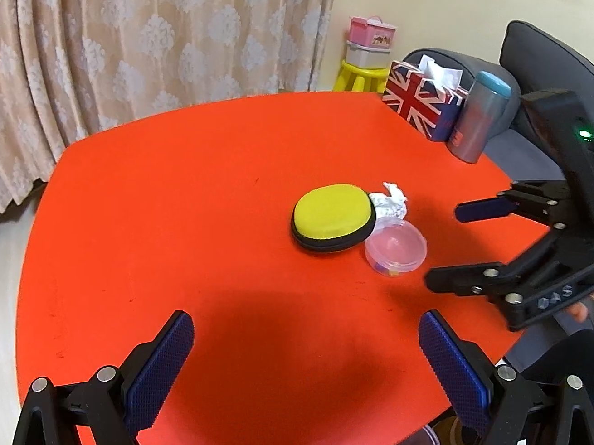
**Question:** Measuring in pixels up from the bottom edge of the photo, is the blue cap at (488, 79) at a greater height than the white tissue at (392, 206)?
**Answer:** yes

**Question:** In a mirror-image copy of the picture, is the blue cap at (488, 79) farther left than the white tissue?
**Answer:** yes

**Question:** The gripper is over the blue cap at (488, 79) and must go to the white tissue. Which way across the image should it move, left or right?
**Answer:** left

